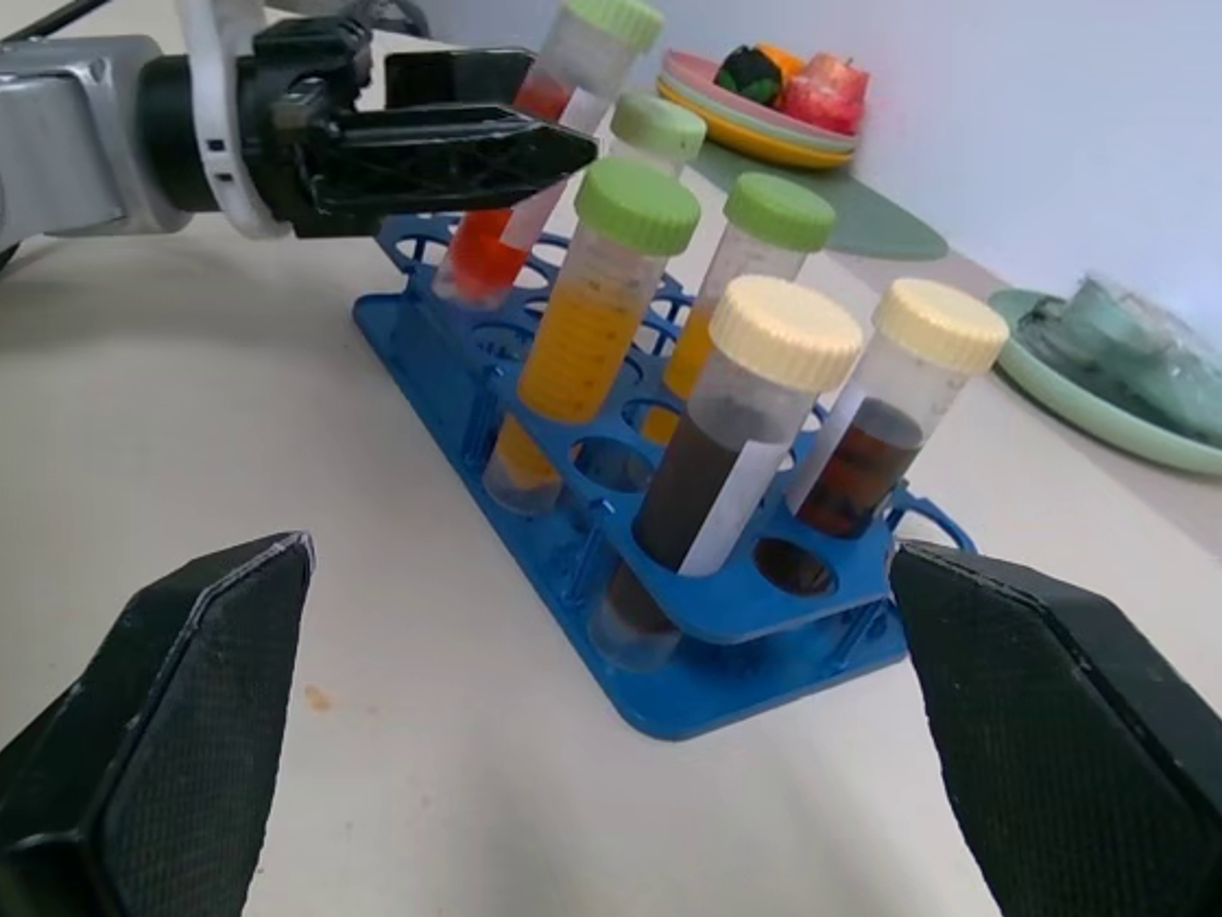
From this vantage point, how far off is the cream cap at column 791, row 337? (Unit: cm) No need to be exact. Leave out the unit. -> 19
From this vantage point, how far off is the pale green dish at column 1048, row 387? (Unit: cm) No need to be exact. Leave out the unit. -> 51
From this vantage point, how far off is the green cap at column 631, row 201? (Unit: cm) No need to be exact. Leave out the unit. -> 24
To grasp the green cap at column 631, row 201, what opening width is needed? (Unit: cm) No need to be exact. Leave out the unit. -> 3
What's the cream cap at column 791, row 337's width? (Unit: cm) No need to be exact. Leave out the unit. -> 3
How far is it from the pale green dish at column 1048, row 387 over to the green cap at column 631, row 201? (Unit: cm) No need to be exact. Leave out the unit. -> 39
